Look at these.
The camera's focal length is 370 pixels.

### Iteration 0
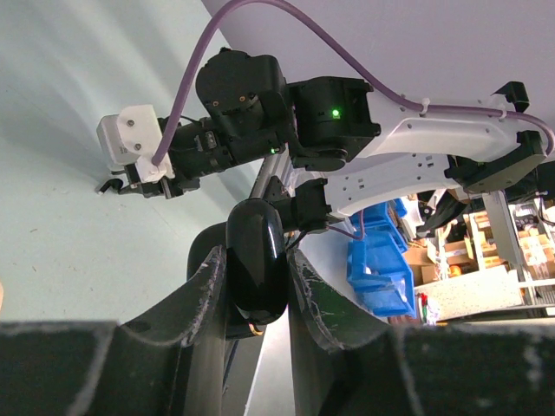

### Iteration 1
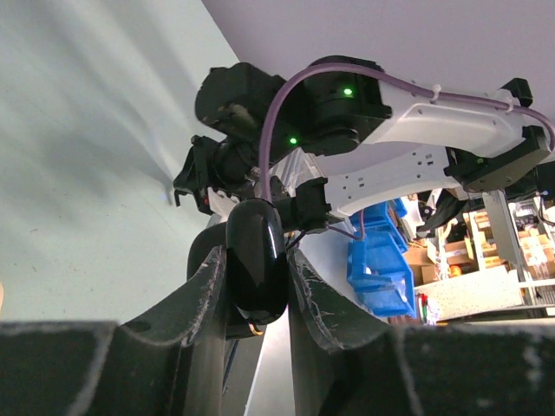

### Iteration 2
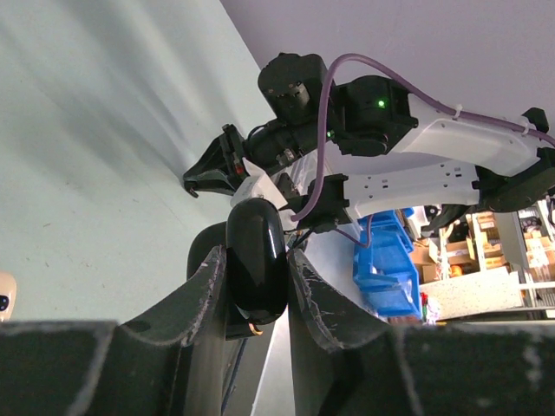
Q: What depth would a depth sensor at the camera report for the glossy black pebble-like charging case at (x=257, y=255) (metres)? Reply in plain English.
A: The z-distance from the camera to the glossy black pebble-like charging case at (x=257, y=255) is 0.139 meters.
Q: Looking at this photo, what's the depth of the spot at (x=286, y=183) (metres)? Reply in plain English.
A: The image puts the spot at (x=286, y=183) at a depth of 0.755 meters.
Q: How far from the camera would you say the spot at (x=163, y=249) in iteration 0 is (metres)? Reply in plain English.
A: Along the camera's viewing axis, the spot at (x=163, y=249) in iteration 0 is 0.491 meters out.
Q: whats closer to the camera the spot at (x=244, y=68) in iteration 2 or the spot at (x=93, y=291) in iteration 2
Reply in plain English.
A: Comparing the spot at (x=244, y=68) in iteration 2 and the spot at (x=93, y=291) in iteration 2, the smaller distance from the camera belongs to the spot at (x=93, y=291) in iteration 2.
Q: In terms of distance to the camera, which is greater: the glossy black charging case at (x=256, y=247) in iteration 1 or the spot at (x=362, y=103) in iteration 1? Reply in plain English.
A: As for the glossy black charging case at (x=256, y=247) in iteration 1 and the spot at (x=362, y=103) in iteration 1, the farther away is the spot at (x=362, y=103) in iteration 1.
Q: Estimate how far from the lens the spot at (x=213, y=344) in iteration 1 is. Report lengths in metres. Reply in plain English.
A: Measured from the camera, the spot at (x=213, y=344) in iteration 1 is 0.086 meters away.
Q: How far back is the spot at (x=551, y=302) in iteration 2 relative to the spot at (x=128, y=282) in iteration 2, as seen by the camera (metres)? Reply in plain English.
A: Relative to the spot at (x=128, y=282) in iteration 2, the spot at (x=551, y=302) in iteration 2 is further back by 3.098 meters.
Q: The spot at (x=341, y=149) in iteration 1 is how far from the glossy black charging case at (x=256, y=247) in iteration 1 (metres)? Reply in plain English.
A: A string stretched from the glossy black charging case at (x=256, y=247) in iteration 1 to the spot at (x=341, y=149) in iteration 1 would measure 0.249 meters.
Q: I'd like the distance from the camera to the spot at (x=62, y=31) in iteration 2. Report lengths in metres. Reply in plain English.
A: The spot at (x=62, y=31) in iteration 2 sits 0.404 meters from the camera.
